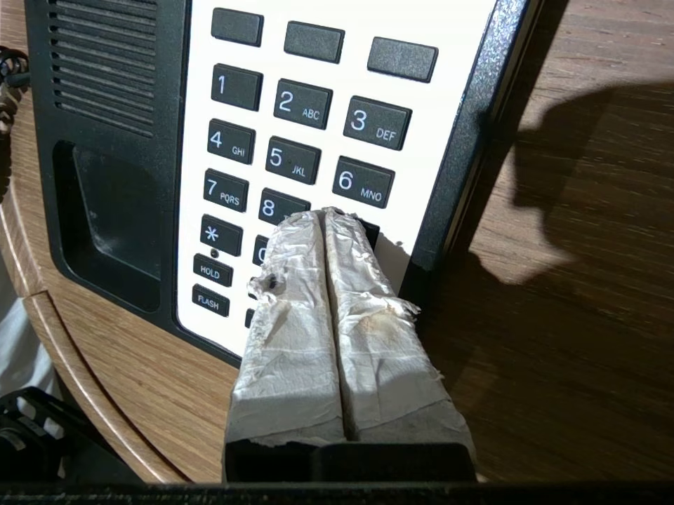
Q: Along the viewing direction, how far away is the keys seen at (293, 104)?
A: 119 mm
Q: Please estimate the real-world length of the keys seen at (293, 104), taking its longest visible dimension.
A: 15 mm
